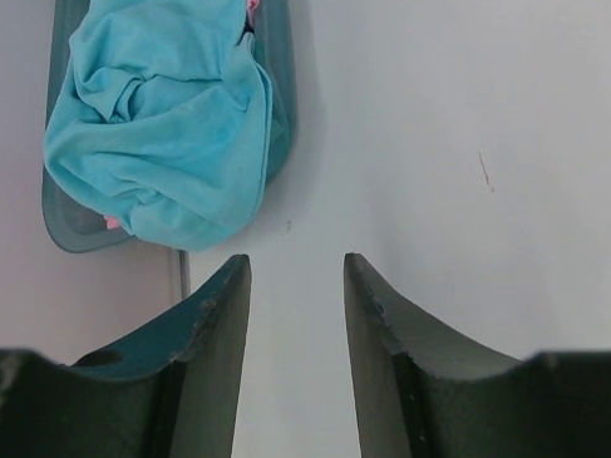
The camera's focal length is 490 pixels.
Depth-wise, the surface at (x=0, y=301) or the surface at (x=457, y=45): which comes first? surface at (x=457, y=45)
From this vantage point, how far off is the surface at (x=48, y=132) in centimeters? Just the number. 30.8
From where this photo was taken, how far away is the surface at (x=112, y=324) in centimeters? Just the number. 43.3
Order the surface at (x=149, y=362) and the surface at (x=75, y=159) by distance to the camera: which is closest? surface at (x=149, y=362)
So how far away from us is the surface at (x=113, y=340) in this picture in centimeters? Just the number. 42.9
